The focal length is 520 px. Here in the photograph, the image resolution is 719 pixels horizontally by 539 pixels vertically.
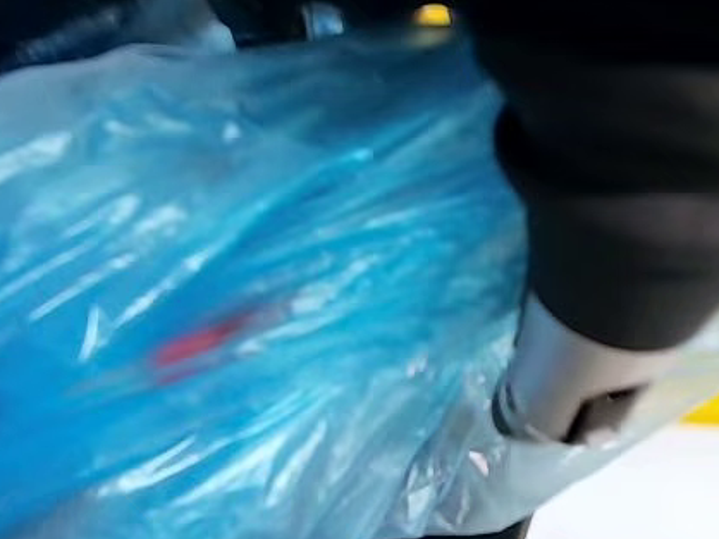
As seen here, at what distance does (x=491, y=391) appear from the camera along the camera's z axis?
0.336ft

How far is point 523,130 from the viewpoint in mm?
63

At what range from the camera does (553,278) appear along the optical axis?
71mm

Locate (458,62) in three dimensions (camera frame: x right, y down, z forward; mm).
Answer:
(18, -36, 92)

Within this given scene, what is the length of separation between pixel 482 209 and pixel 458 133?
1.4 cm

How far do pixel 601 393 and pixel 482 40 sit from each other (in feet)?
0.199

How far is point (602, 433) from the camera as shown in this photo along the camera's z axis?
0.305 feet

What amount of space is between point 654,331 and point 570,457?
4.5 centimetres

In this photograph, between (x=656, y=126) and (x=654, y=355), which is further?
(x=654, y=355)

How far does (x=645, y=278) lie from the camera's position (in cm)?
6.2

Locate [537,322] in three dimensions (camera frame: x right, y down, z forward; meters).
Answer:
(0.029, 0.009, 0.081)

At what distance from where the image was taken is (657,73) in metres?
0.049

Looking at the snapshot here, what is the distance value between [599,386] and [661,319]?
20 millimetres

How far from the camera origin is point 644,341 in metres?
0.072

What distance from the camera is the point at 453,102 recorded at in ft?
0.300
